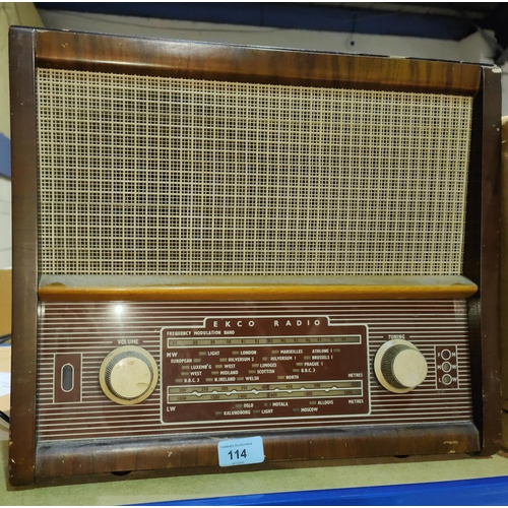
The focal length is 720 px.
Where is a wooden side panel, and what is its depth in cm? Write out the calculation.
Position in the image: (24, 257)
Edge pixels: (24, 32), (24, 483)
Apparent span = 483 − 32 = 451 px
Physical span ≈ 43.0 cm
Distance from the camera = focal length × physical span ÷ apparent span = 720 × 43.0 ÷ 451 = 68.6 cm
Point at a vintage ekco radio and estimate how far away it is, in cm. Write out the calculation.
Position in the image: (249, 256)
Edge pixels: (13, 252), (497, 260)
Apparent span = √((497 − 13)² + (260 − 252)²) = 484 px
Physical span ≈ 48.8 cm
Distance from the camera = focal length × physical span ÷ apparent span = 720 × 48.8 ÷ 484 = 72.6 cm
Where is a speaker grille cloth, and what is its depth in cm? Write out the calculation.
Position in the image: (247, 179)
Edge pixels: (40, 170), (463, 185)
Apparent span = √((463 − 40)² + (185 − 170)²) = 423 px
Physical span ≈ 43.0 cm
Distance from the camera = focal length × physical span ÷ apparent span = 720 × 43.0 ÷ 423 = 73.2 cm
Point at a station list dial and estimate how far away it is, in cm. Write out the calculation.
Position in the image: (263, 369)
Edge pixels: (162, 373), (367, 367)
Apparent span = √((367 − 162)² + (373 − 367)²) = 205 px
Physical span ≈ 20.8 cm
Distance from the camera = focal length × physical span ÷ apparent span = 720 × 20.8 ÷ 205 = 73.1 cm
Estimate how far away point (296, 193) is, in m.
0.739
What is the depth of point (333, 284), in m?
0.739
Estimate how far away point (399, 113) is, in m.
0.756
